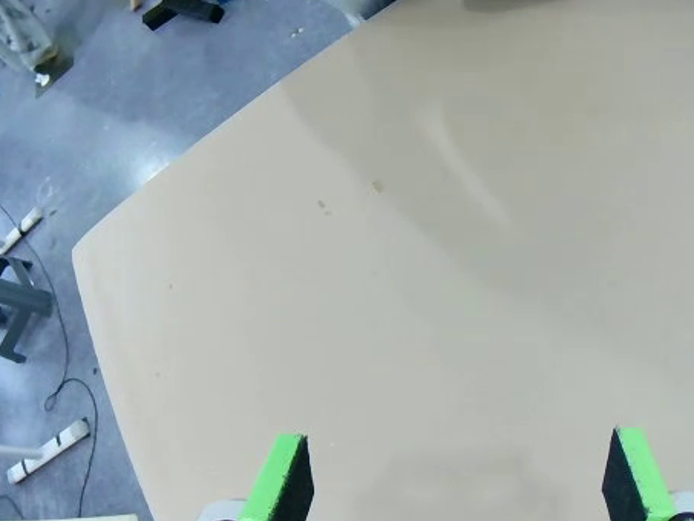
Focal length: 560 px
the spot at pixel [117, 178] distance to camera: 195.0 cm
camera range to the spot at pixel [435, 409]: 44.1 cm
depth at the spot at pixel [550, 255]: 43.8 cm
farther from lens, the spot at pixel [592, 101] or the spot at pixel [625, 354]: the spot at pixel [592, 101]
